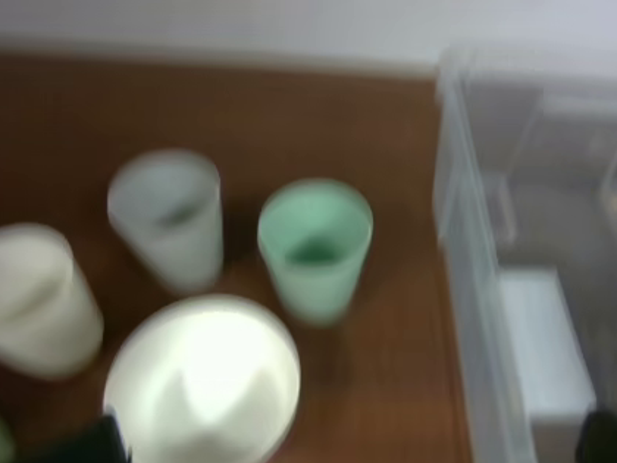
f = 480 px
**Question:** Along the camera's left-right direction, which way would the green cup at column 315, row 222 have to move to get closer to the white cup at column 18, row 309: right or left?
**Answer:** Left

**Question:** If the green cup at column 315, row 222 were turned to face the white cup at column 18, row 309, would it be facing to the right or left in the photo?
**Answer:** Left

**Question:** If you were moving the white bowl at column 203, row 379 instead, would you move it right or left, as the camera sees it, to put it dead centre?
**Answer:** Right

